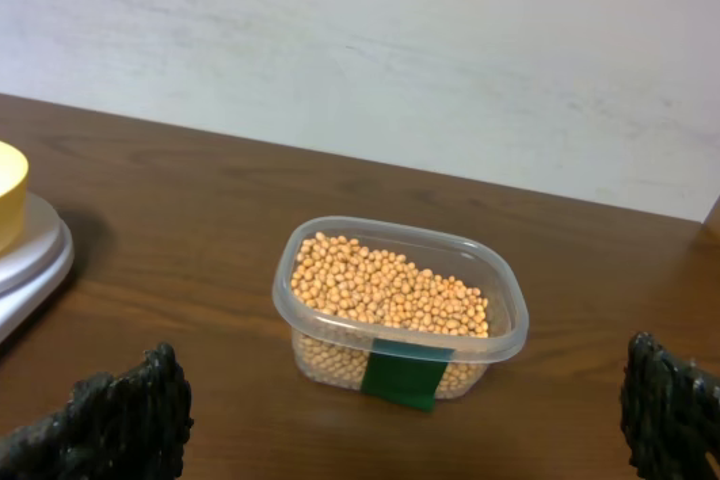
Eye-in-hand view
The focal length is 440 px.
(1) For the white scale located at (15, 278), what's the left/right correction for the gripper? I need it in cm. Tell me briefly.
Solution: 23.3 centimetres left.
